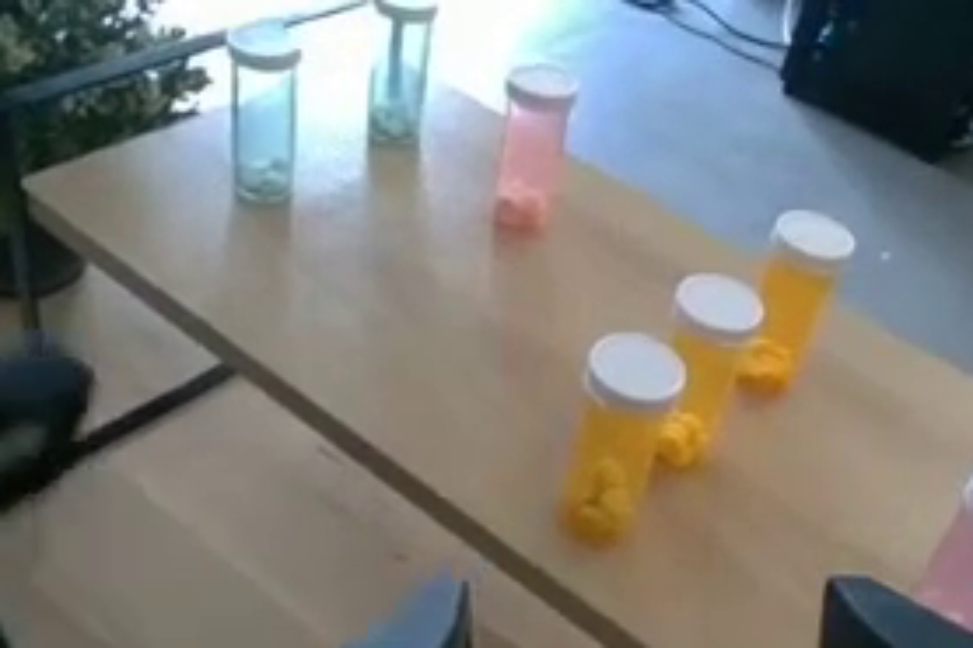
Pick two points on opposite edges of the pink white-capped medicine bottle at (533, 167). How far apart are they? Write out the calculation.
Physical size ≈ 6.2 cm
Edge pixels: (527, 227), (544, 64)
Size in pixels = √((544 − 527)² + (227 − 64)²) = 164 px
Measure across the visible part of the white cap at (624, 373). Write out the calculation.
Physical size ≈ 2.7 cm
Edge pixels: (586, 373), (684, 373)
Size in pixels = 684 − 586 = 98 px
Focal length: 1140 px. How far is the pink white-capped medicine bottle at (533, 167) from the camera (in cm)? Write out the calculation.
Depth = focal length × physical size / size in pixels = 1140 × 6.2 / 164 = 43.1 cm
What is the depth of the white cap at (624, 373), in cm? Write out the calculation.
Depth = focal length × physical size / size in pixels = 1140 × 2.7 / 98 = 31.4 cm
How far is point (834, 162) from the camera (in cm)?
263.0
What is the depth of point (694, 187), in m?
2.44
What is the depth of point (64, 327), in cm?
58.1
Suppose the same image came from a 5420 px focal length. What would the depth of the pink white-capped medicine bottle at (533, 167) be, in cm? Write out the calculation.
Depth = focal length × physical size / size in pixels = 5420 × 6.2 / 164 = 204.9 cm
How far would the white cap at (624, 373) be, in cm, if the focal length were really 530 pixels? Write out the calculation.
Depth = focal length × physical size / size in pixels = 530 × 2.7 / 98 = 14.6 cm
